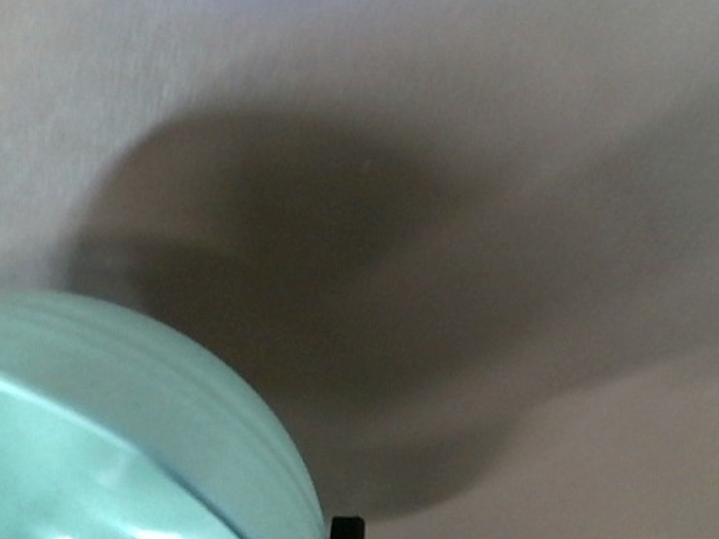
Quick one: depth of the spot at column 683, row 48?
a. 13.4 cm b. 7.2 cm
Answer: a
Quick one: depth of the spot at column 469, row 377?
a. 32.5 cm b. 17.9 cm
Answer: b
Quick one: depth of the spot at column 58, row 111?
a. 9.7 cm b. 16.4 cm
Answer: b
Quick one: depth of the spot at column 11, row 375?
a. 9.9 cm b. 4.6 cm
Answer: a
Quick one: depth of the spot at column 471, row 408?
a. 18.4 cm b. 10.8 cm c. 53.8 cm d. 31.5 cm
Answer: a
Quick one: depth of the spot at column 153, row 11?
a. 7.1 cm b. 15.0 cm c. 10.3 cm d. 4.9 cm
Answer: b
